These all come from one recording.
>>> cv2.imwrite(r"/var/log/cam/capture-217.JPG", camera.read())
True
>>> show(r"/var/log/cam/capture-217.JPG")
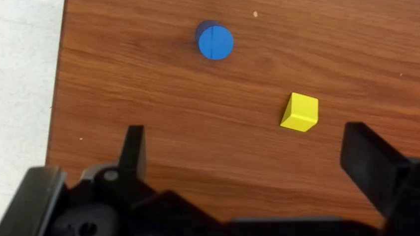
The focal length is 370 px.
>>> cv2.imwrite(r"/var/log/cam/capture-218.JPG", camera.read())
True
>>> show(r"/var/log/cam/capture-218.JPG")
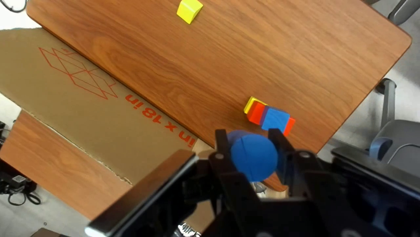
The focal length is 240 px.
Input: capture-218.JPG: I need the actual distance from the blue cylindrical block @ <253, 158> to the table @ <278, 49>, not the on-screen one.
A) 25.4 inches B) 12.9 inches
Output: B) 12.9 inches
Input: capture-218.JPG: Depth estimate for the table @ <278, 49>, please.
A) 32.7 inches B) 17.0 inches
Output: B) 17.0 inches
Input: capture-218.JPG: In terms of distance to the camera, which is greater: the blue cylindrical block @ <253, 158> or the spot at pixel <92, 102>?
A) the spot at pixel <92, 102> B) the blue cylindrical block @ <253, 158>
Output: A) the spot at pixel <92, 102>
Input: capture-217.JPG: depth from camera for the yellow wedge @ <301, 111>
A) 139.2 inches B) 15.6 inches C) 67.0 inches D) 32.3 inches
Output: B) 15.6 inches
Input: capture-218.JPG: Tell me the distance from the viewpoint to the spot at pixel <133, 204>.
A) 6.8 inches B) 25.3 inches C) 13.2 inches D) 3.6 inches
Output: D) 3.6 inches
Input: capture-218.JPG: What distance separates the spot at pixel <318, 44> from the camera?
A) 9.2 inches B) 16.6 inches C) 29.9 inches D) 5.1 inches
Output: B) 16.6 inches
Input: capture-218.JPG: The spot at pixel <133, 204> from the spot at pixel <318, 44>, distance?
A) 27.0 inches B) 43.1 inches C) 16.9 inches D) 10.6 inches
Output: C) 16.9 inches
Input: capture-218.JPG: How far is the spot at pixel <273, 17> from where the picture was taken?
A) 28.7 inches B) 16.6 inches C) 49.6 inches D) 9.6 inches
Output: B) 16.6 inches
